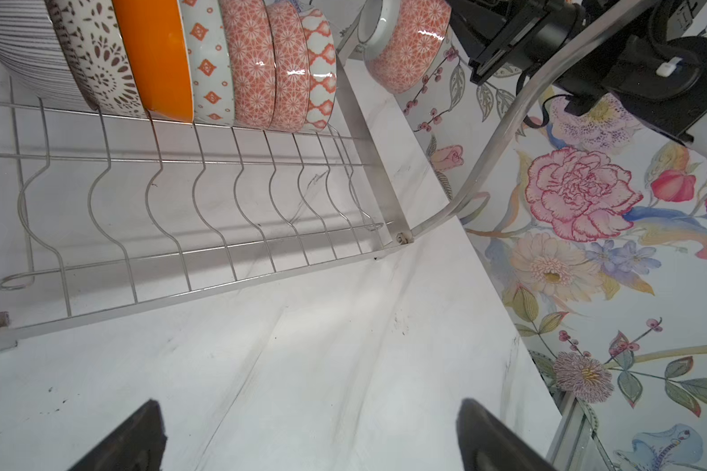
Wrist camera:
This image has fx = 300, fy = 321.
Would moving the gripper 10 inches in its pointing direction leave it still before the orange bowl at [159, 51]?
no
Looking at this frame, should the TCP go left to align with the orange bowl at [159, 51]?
yes
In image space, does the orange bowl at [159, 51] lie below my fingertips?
no
